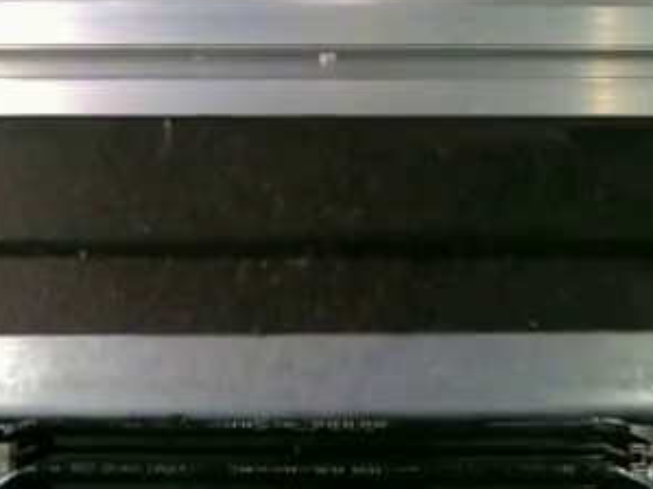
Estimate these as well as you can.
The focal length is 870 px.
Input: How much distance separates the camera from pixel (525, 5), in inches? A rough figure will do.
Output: Approximately 9 inches.
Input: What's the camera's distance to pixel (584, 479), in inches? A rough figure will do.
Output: Approximately 8 inches.
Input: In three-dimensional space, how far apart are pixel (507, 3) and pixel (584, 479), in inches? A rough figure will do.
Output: Approximately 5 inches.
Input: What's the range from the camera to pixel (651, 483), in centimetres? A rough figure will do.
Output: Approximately 19 centimetres.
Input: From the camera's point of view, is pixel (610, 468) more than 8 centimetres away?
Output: Yes.
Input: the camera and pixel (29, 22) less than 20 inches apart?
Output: Yes.
